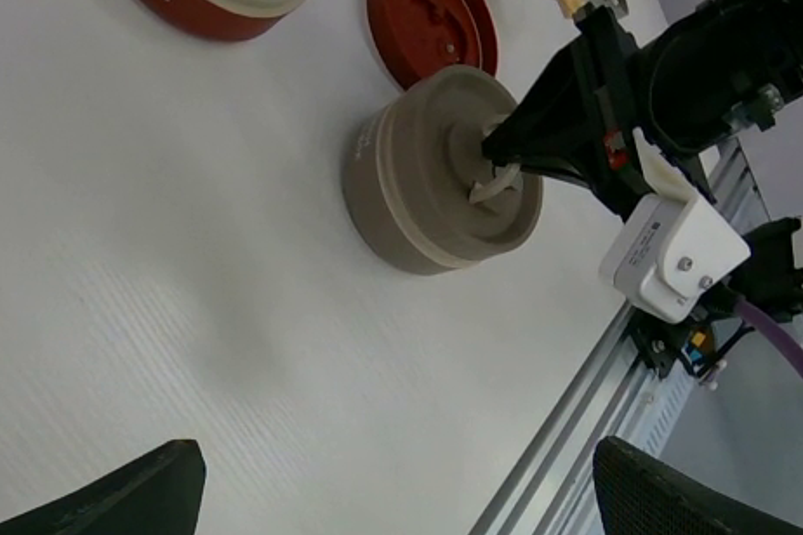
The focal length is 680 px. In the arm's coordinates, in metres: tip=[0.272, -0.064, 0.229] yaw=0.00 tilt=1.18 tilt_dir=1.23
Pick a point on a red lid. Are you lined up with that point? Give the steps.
Red lid: pixel (431, 21)
Going straight down, the gripper lands at: (103, 479)
Gap right in the image ≈ 0.207 m
Gap up in the image ≈ 0.338 m
Image right, in the arm's axes = (cos(yaw), sin(yaw)) = (cos(0.00), sin(0.00)) = (1.000, 0.000)
Image up, in the arm's axes = (-sin(yaw), cos(yaw)) = (0.000, 1.000)
Move = gap right × image right + gap up × image up = 0.207 × (1.000, 0.000) + 0.338 × (0.000, 1.000) = (0.207, 0.338) m
Goal = tip + move = (0.272, -0.064) + (0.207, 0.338) = (0.479, 0.274) m
Length of the move = √(0.207² + 0.338²) = 0.396 m
Lined up (within 0.02 m)? 0.396 ≥ 0.02, so no
